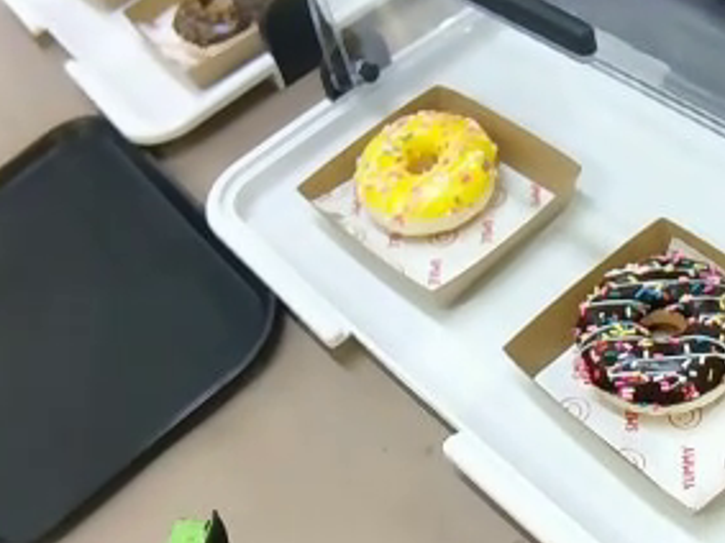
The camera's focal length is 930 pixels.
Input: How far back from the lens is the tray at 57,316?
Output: 0.65 m
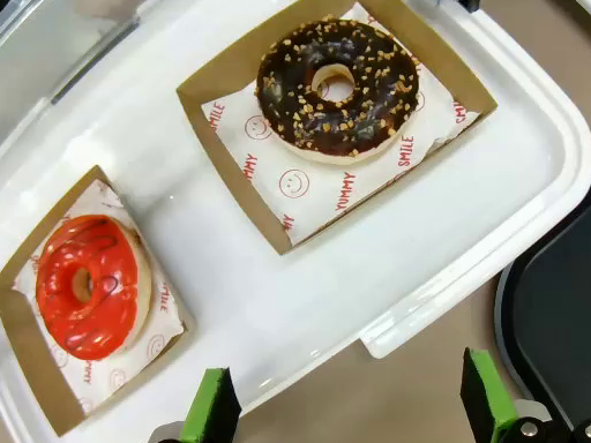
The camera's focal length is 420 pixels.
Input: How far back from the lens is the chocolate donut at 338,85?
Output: 0.25 m
